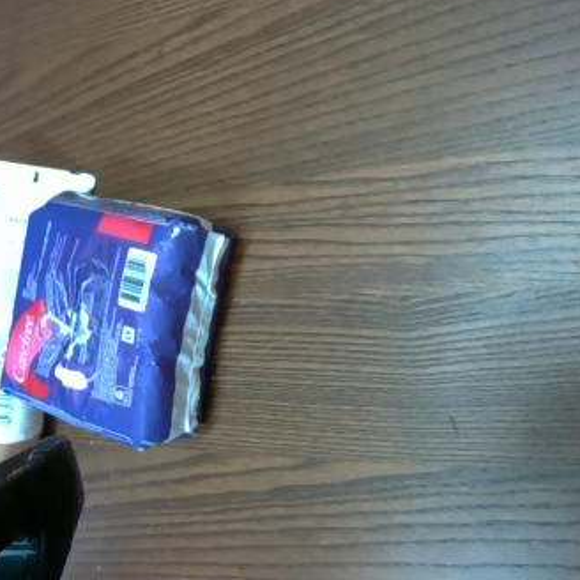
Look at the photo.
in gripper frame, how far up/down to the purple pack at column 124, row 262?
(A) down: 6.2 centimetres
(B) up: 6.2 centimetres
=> (A)
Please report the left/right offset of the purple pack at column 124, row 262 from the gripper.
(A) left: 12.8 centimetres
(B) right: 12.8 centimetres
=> (A)
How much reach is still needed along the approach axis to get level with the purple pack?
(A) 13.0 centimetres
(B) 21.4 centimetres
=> (B)
